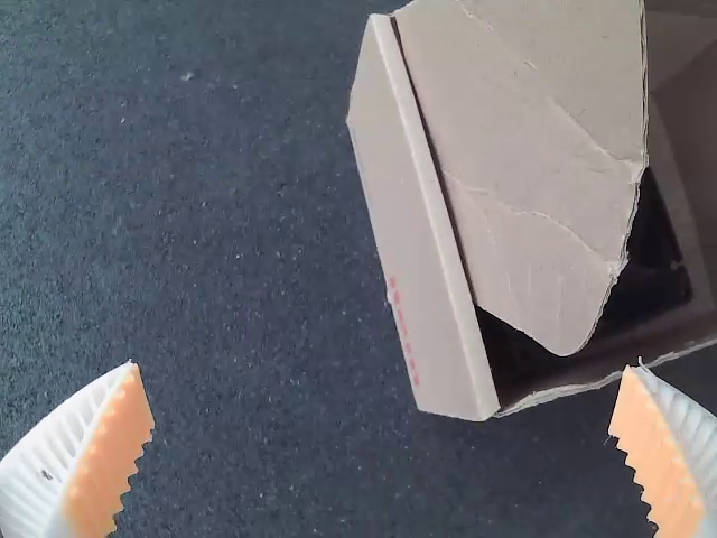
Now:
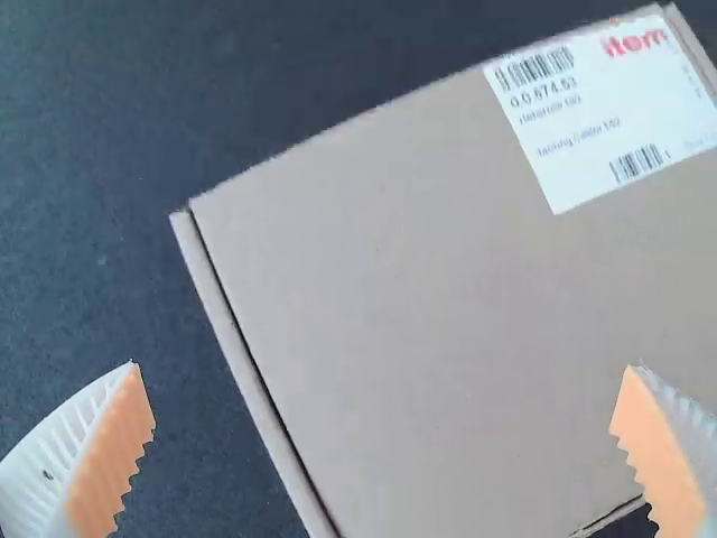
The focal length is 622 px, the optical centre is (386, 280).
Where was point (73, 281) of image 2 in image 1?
[146, 92]
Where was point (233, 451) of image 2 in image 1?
[292, 282]
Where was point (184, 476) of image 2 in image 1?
[231, 304]
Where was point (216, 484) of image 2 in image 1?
[266, 316]
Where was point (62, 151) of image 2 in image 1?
out of view
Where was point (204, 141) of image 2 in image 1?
out of view
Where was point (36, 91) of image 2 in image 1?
out of view
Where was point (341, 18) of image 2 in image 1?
out of view
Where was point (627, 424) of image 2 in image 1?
on the gripper
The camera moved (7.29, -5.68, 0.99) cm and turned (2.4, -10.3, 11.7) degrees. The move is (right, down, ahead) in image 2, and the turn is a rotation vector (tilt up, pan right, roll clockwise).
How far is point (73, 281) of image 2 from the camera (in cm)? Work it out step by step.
Same point in image 1: (146, 92)
Lens distortion: too large to triangulate
Depth ~ 26.2 cm
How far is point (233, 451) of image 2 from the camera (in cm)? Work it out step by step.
Same point in image 1: (292, 282)
Lens distortion: too large to triangulate
Depth ~ 24.4 cm
